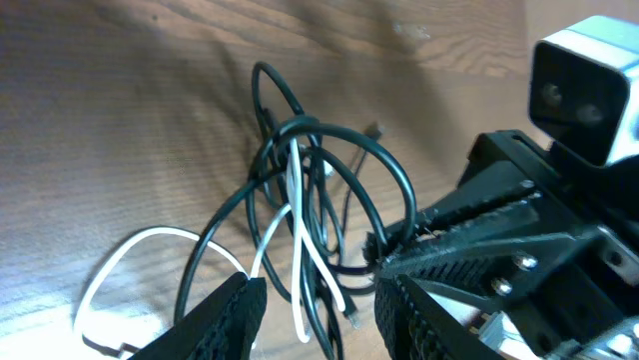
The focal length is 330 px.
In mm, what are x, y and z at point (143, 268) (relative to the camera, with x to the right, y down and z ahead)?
(-111, 55, 201)

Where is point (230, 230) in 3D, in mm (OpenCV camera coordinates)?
(-68, 37, 240)

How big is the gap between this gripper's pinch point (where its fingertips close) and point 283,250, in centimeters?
18.1

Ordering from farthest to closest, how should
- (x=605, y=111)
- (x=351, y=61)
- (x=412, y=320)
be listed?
(x=351, y=61) > (x=605, y=111) > (x=412, y=320)

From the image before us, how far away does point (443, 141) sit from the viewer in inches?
18.23

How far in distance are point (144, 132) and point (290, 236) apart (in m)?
0.137

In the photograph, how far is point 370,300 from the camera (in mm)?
340

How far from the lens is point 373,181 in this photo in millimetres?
354

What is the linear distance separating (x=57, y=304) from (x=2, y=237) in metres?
0.043

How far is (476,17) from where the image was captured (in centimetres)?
56.1

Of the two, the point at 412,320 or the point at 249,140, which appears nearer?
the point at 412,320

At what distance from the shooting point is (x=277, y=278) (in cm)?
25.3

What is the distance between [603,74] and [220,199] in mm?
217

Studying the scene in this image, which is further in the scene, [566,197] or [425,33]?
[425,33]

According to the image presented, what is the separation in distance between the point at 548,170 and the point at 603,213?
27 millimetres

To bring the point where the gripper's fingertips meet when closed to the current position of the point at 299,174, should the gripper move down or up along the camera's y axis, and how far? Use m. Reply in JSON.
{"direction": "up", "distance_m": 0.036}

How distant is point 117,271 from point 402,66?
0.362 meters

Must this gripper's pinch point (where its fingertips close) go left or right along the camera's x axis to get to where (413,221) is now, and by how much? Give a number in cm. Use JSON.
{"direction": "right", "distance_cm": 3.9}

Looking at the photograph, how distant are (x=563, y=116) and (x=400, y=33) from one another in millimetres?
316

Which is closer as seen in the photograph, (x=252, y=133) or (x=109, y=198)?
(x=109, y=198)

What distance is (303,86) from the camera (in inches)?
11.51

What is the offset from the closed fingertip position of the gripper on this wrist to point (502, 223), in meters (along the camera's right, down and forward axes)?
(0.074, -0.016, 0.036)

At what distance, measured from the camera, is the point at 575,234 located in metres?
0.123

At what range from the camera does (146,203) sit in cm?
20.3

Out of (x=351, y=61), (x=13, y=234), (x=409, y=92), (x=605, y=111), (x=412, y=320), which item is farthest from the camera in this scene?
(x=409, y=92)

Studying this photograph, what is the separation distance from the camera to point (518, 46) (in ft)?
2.324

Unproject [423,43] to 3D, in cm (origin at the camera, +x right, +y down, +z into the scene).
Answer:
(13.8, -18.5, 43.8)
